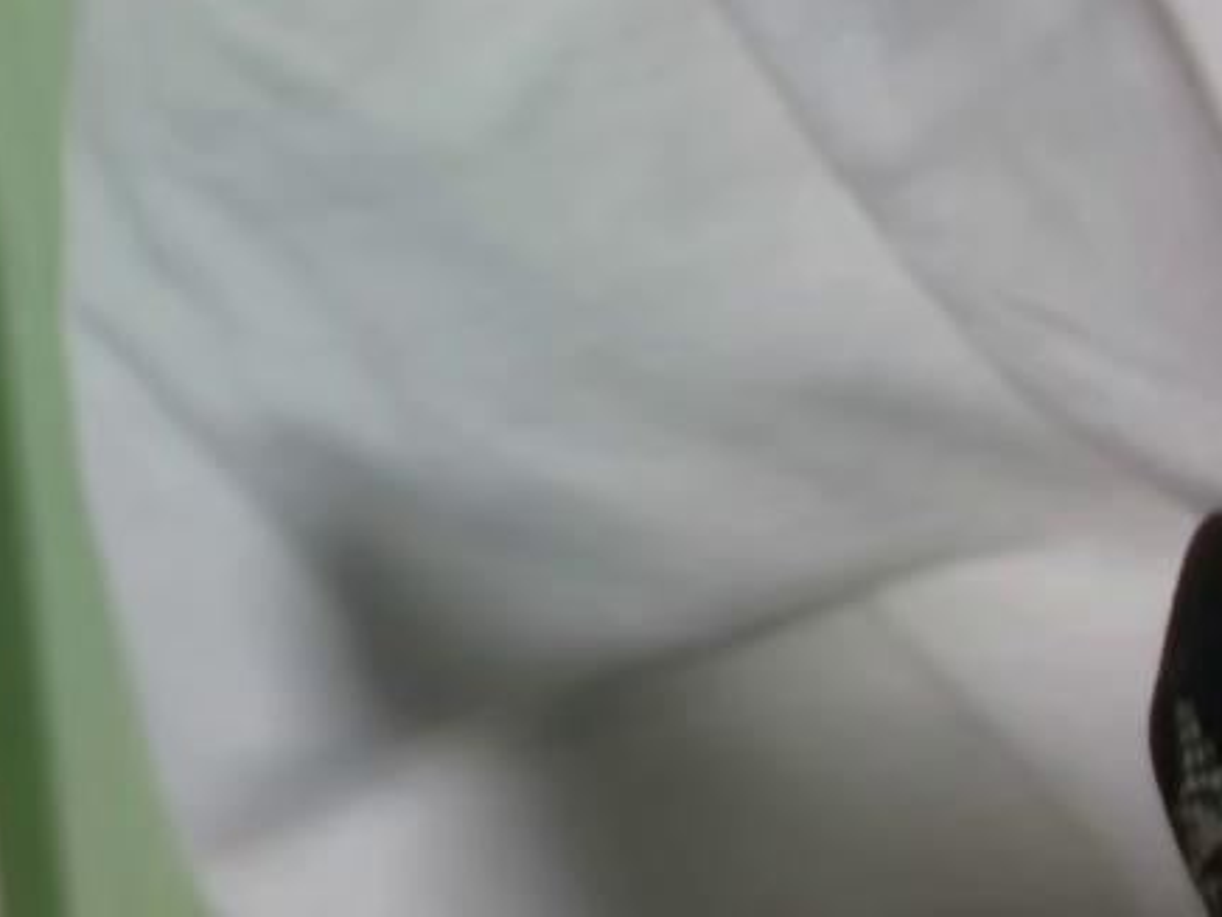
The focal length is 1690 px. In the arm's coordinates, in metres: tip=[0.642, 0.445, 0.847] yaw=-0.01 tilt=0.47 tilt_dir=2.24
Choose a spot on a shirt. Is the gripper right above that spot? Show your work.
Shirt: at (542, 301)
Spot straight below the gripper: (654, 449)
Error right in the picture ≈ -0.015 m
Error up in the picture ≈ 0.020 m
Picture right, in the arm's axes = (cos(yaw), sin(yaw)) = (cos(-0.01), sin(-0.01)) = (1.000, -0.010)
Picture up, in the arm's axes = (-sin(yaw), cos(yaw)) = (0.010, 1.000)
Move = error right * picture right + error up * picture up = -0.015 * (1.000, -0.010) + 0.020 * (0.010, 1.000) = (-0.015, 0.020) m
Goal = tip + move = (0.642, 0.445) + (-0.015, 0.020) = (0.627, 0.465) m
Length of the move = sqrt((-0.015)^2 + 0.020^2) = 0.025 m
Lined up (within 0.02 m)? 0.025 >= 0.02, so no
